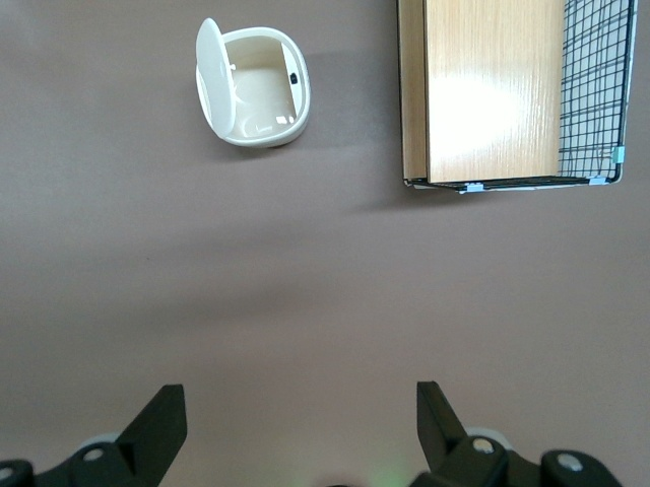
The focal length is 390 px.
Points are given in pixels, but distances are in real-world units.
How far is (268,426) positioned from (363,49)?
25.42 inches

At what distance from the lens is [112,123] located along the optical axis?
1.962ft

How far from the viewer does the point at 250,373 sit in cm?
67.3

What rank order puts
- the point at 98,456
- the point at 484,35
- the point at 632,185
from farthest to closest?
the point at 632,185 → the point at 484,35 → the point at 98,456

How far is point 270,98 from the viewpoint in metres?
0.591

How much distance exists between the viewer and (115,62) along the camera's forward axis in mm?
583

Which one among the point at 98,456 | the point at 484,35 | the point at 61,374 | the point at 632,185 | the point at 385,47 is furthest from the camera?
the point at 61,374

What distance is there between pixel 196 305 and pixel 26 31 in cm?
48.0

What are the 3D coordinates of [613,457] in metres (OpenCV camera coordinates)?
(0.520, 0.390, 0.710)

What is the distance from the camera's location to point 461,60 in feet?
1.426

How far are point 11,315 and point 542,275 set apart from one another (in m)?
0.891

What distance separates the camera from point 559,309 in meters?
0.659

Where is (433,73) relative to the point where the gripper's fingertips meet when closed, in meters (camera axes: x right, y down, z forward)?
(0.126, -0.245, 0.282)

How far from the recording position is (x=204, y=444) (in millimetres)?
695

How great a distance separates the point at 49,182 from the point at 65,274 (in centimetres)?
15.1

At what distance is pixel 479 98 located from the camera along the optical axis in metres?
0.443

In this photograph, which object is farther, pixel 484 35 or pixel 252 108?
pixel 252 108

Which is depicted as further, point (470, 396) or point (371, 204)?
point (470, 396)

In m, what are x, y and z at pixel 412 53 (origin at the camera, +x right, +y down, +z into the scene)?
(0.122, -0.281, 0.572)

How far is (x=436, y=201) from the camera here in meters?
0.625

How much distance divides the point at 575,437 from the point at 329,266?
0.550 m

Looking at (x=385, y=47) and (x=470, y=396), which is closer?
(x=385, y=47)

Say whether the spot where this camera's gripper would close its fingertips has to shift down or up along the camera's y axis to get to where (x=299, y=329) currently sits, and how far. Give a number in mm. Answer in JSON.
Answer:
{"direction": "down", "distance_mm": 90}

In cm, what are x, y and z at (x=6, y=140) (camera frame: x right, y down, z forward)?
(-50.0, -16.1, 60.0)

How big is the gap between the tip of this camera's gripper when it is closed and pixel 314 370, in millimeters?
544

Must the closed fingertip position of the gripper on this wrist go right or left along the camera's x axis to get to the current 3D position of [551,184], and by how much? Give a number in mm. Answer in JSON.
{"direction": "right", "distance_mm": 245}

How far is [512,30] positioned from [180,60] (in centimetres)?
45.6
